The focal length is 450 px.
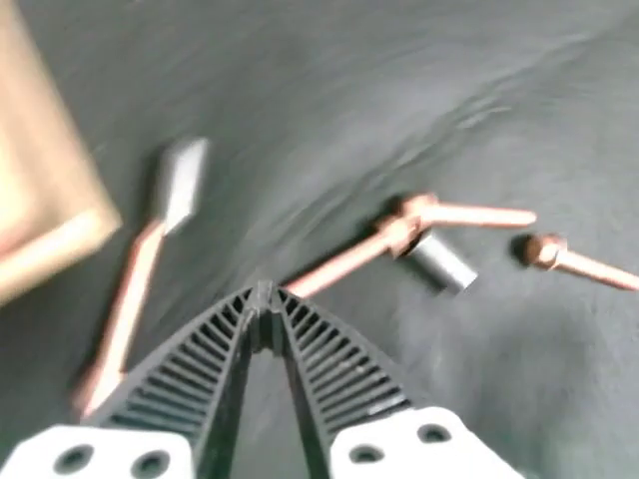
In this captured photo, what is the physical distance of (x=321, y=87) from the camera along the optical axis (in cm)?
21.2

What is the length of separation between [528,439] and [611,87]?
186 mm

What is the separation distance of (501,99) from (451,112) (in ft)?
0.09

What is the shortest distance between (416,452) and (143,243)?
0.15m

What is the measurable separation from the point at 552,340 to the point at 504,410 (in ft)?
0.14

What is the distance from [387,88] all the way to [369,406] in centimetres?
17.1

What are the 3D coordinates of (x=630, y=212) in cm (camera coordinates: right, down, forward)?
(16.8, -1.2, 23.8)

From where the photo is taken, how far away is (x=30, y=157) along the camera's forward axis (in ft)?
0.61

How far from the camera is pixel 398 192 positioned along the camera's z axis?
0.718 ft

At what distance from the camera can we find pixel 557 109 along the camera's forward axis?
9.15 inches

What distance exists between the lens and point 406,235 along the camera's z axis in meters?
0.21

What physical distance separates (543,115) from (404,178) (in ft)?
0.27

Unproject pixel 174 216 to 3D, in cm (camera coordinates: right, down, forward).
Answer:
(-5.6, -0.7, 18.9)

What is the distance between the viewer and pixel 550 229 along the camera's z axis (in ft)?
0.76

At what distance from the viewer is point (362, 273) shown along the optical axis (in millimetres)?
214

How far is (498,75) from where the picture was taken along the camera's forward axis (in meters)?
0.23

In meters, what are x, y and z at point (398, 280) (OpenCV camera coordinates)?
(0.043, 0.022, 0.217)

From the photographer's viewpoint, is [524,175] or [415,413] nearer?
[415,413]

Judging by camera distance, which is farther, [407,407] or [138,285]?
[138,285]

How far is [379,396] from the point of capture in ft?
0.28

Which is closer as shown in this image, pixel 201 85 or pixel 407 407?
pixel 407 407
